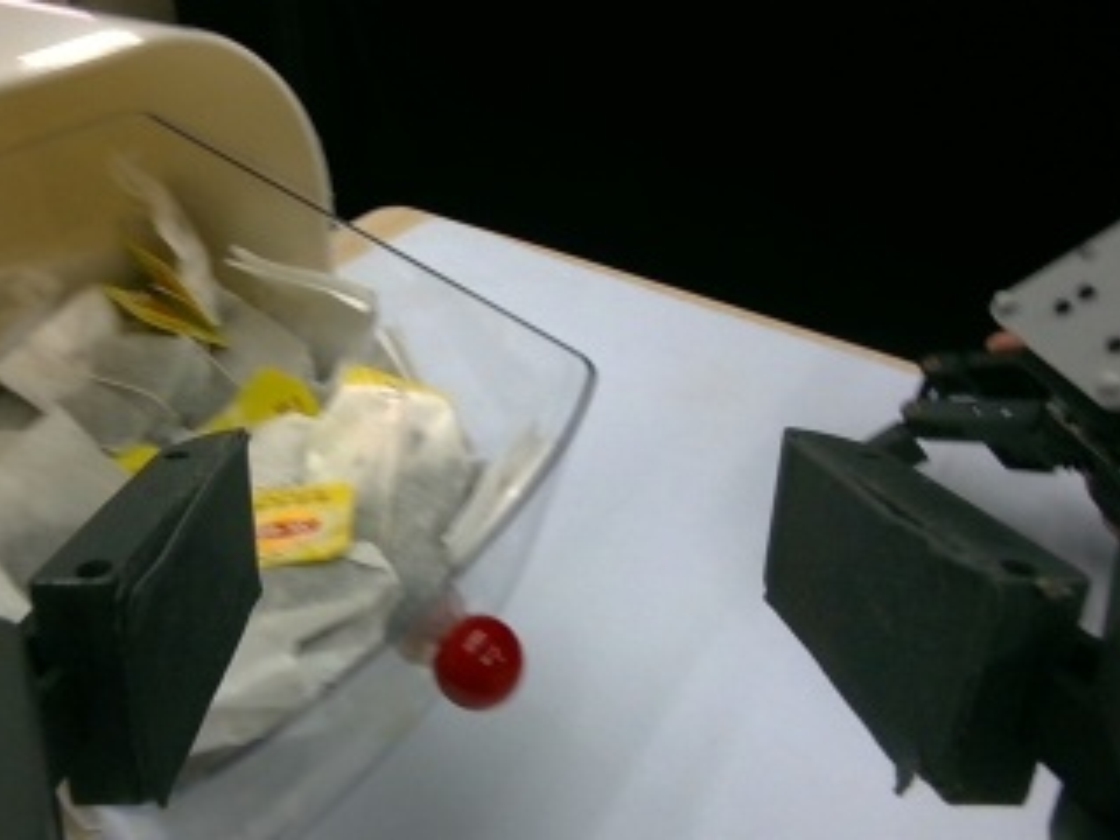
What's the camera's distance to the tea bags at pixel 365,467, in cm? 16.6cm
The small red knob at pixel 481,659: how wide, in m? 0.016m
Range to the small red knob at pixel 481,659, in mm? 134mm
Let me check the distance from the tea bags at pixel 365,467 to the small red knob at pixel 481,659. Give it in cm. 5.1cm
